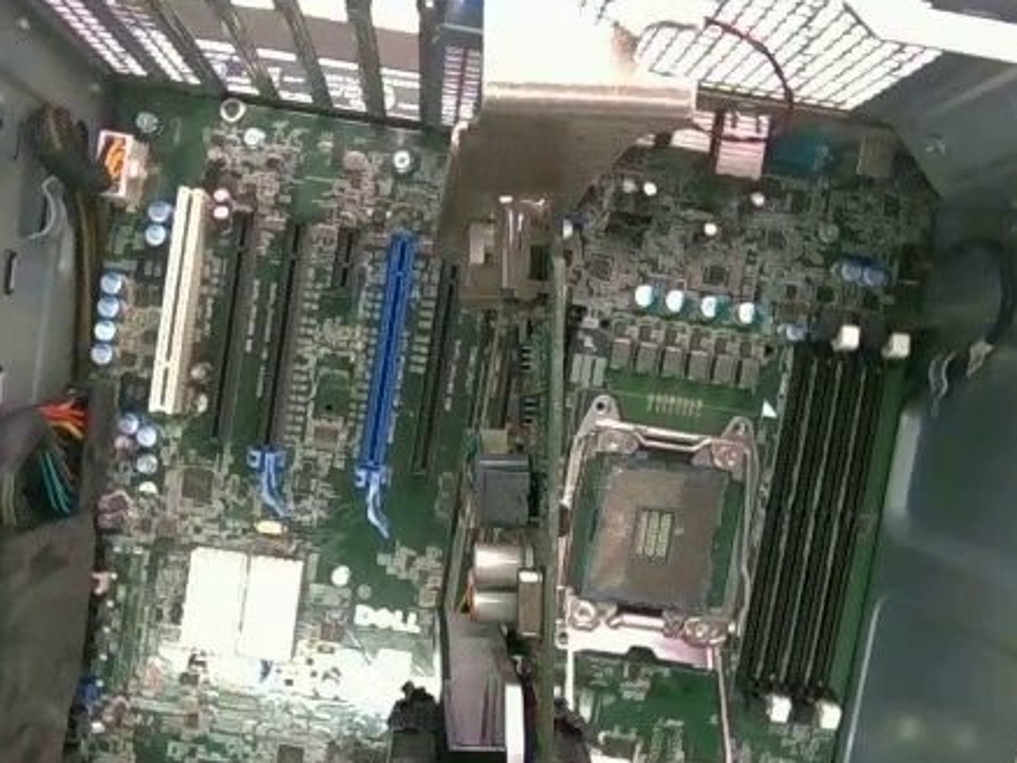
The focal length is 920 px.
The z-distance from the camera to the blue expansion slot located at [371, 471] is 353 millimeters.
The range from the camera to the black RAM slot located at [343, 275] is 353 millimeters.
